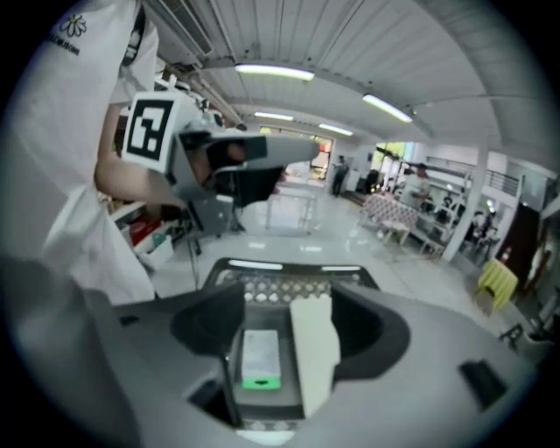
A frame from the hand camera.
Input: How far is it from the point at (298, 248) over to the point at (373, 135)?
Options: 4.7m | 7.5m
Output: 4.7m
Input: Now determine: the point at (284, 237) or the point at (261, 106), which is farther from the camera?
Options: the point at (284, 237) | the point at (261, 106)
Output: the point at (261, 106)
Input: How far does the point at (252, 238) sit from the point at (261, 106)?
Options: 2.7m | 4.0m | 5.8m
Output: 4.0m
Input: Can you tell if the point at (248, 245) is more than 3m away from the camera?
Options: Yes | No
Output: No
